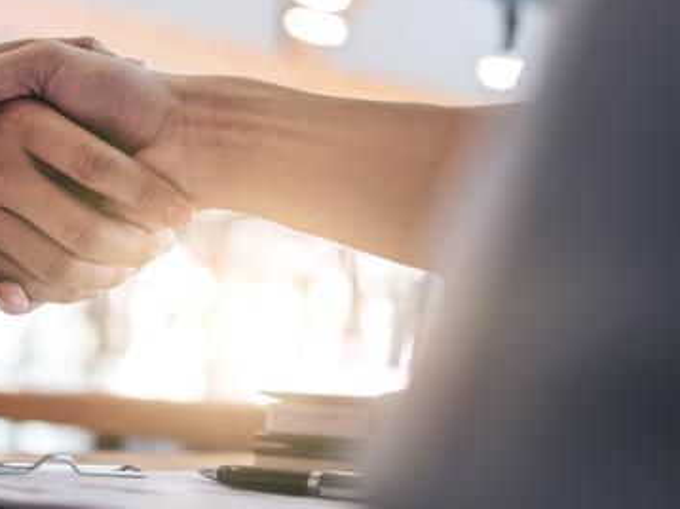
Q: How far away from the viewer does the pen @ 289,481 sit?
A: That's 104.4 centimeters.
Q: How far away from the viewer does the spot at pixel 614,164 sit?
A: That's 61.4 centimeters.
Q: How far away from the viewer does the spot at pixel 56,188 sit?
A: That's 131.0 centimeters.
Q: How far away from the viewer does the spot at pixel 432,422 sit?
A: That's 61.3 centimeters.
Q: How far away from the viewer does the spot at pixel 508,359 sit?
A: That's 61.0 centimeters.
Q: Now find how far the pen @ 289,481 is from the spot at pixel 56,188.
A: Looks like 33.8 centimeters.
